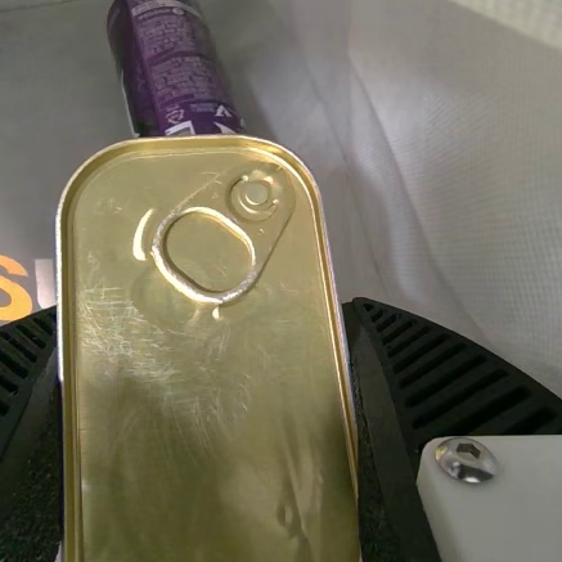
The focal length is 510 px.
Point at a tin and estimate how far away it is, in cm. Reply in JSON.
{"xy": [210, 432], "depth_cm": 9.2}
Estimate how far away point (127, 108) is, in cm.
26.5
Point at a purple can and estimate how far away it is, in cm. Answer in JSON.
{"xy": [178, 95], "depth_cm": 23.8}
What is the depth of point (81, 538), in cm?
8.7
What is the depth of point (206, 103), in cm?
23.6
